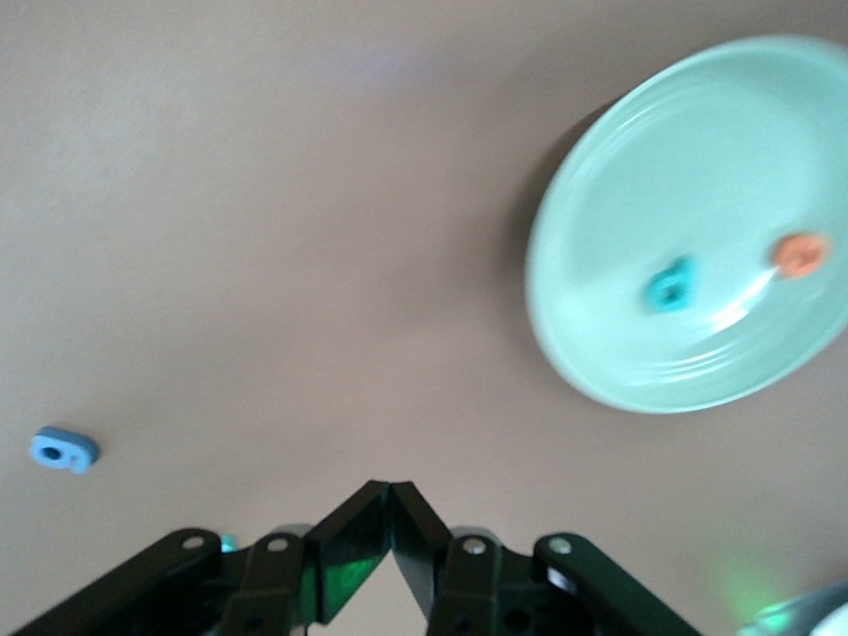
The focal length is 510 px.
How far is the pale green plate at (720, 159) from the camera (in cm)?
28.0
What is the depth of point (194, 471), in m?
0.335
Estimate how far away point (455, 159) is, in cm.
25.9
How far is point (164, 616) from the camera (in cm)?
9.4
